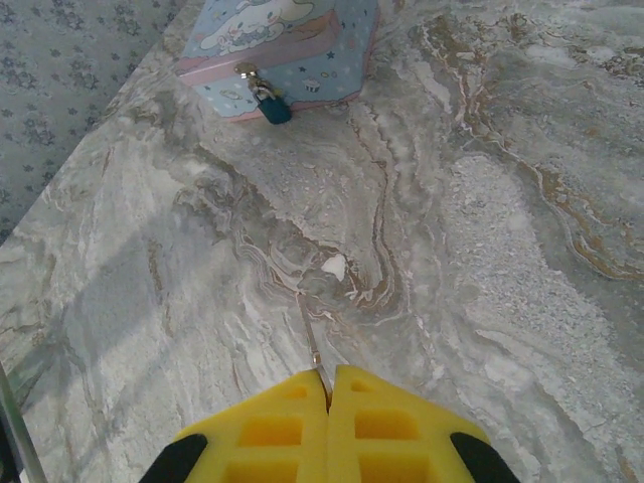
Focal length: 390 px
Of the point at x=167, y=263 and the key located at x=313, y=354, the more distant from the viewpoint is the point at x=167, y=263.
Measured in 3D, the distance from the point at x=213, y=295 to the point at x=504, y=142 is 260 millimeters.
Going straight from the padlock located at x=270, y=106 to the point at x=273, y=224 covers 121 millimeters.
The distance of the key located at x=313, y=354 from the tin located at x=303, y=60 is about 235 millimeters.
